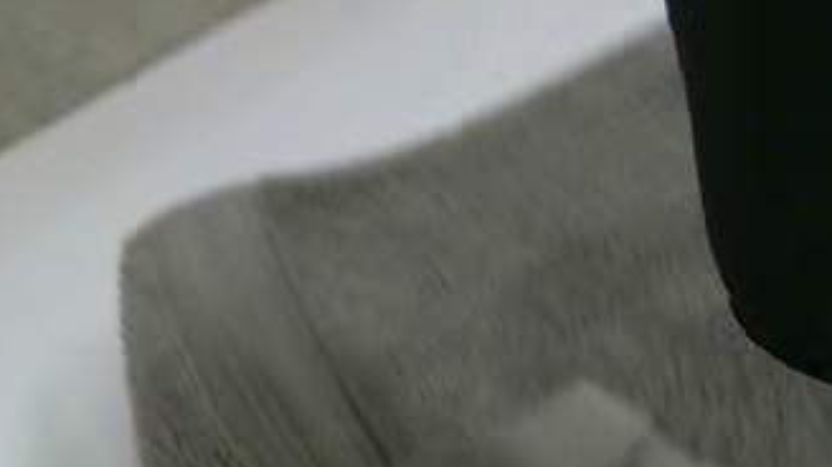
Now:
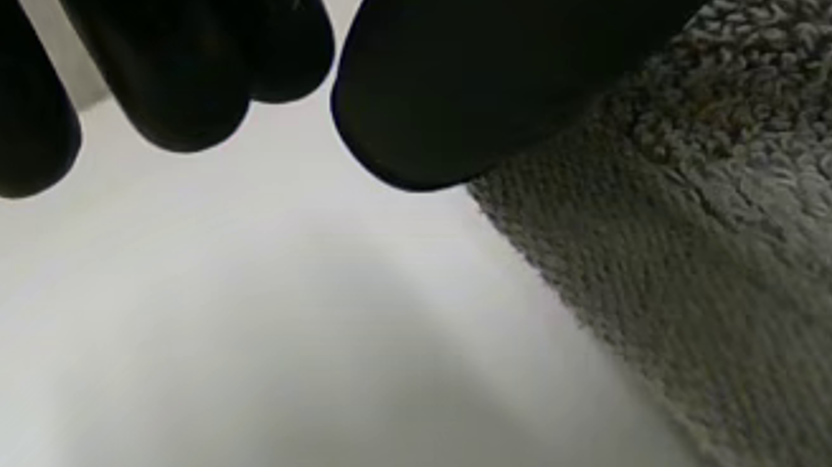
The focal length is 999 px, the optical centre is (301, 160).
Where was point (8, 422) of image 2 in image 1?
out of view
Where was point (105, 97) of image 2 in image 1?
out of view
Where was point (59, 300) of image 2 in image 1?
out of view
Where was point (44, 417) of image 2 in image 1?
out of view
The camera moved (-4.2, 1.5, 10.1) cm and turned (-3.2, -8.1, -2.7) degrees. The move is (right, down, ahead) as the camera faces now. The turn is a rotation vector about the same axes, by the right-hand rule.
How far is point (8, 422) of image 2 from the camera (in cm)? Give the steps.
Match in image 1: out of view, so can't triangulate
Depth by eye ≈ 30.2 cm
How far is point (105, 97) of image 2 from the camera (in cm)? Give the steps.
Match in image 1: out of view, so can't triangulate
Depth by eye ≈ 55.8 cm
